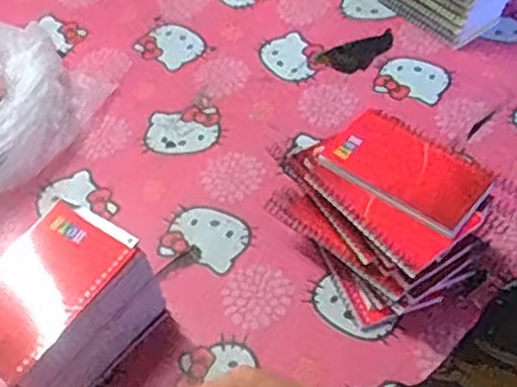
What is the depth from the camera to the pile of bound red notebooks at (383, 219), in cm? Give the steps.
Edge pixels: (319, 140), (442, 300)
Actual span parallel to the image plane ~ 18.4 cm
Span in pixels = sqrt((442 - 319)**2 + (300 - 140)**2) = 202 px
Focal length ~ 710 px
Distance = focal length * actual span / span in pixels = 710 * 18.4 / 202 = 64.7 cm
